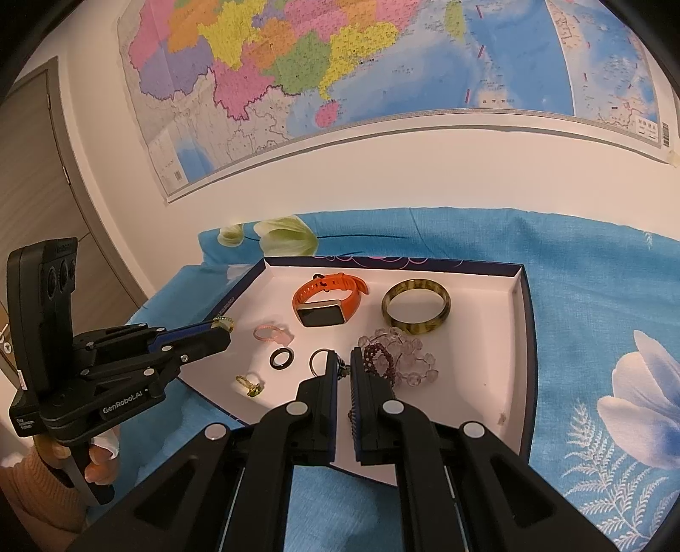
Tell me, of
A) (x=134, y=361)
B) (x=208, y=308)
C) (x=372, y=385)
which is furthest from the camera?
(x=208, y=308)

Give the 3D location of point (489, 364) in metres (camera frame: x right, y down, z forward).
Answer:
(0.107, 0.052, 0.163)

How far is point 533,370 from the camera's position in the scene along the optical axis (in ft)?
0.399

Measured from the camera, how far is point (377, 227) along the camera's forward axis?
309 mm

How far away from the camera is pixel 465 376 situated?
163 millimetres

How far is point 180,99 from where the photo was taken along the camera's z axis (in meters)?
0.304

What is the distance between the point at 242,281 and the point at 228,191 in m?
0.222

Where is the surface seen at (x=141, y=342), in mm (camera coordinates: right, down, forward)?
(-153, 38, 153)

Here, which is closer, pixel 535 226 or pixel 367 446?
pixel 367 446

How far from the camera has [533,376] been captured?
0.118 meters

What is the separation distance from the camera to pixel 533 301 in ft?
0.617

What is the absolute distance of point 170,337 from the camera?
0.496ft

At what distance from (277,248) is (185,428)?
0.988 ft

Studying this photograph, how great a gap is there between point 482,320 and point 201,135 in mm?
497

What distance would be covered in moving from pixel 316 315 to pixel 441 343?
11.1cm

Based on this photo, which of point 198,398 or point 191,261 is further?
point 191,261

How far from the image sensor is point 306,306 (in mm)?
233
